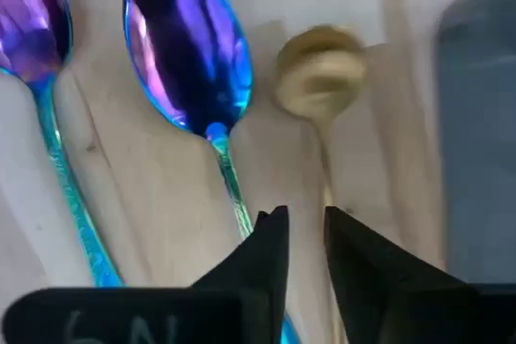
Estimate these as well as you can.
### As the wrist camera sees it, which direction, right or left, takes the gripper away from contact with the thin teal handle at <103, 268>? Format: JSON
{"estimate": "right"}

### For the longest reach from an image edge to the thin teal handle at <103, 268>, should the arm enter from the left or right edge? Format: JSON
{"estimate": "right"}

